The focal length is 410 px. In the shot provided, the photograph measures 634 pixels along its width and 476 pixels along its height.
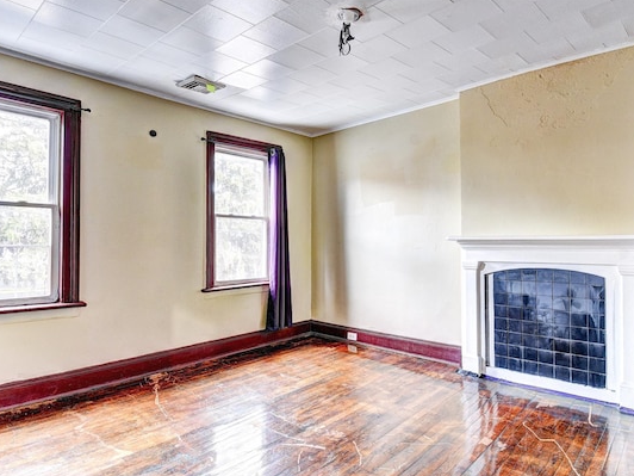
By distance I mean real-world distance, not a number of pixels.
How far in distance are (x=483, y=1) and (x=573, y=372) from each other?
2800mm

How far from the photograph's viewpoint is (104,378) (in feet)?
11.7

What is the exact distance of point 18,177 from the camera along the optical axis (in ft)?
10.6

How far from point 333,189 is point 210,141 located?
66.1 inches

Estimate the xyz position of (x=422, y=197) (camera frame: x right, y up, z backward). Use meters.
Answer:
(1.14, 0.44, -4.41)

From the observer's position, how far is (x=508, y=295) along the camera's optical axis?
11.8 feet

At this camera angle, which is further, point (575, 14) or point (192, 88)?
point (192, 88)

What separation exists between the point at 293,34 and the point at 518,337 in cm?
303

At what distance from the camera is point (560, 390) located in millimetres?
3241

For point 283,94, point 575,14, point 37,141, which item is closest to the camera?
point 575,14

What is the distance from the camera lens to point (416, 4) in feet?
8.06

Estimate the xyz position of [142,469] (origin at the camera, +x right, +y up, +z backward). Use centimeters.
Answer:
(-97, -128, -229)

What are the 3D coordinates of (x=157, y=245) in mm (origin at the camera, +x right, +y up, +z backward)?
(-1527, -68, -3981)

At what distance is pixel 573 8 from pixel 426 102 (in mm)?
1789

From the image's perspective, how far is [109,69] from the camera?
3.45 m

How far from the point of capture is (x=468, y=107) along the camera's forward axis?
12.7 feet

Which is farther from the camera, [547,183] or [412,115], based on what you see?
[412,115]

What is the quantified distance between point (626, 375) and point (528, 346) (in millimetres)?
690

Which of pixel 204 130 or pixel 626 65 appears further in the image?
pixel 204 130

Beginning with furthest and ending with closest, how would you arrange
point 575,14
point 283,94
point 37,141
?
point 283,94
point 37,141
point 575,14

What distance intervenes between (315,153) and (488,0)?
3.31m

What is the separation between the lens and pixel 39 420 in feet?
9.64

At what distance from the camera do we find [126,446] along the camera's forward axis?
2548 mm
